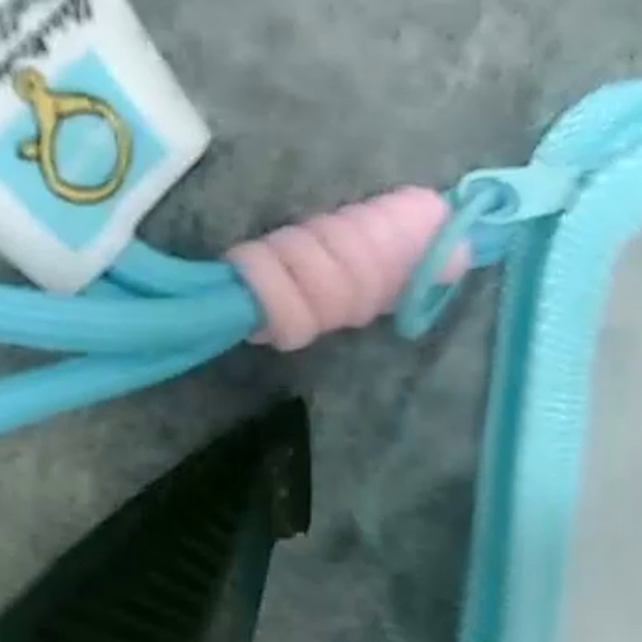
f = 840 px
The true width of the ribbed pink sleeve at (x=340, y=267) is 17 mm.
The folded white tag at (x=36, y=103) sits 91 mm from the camera.
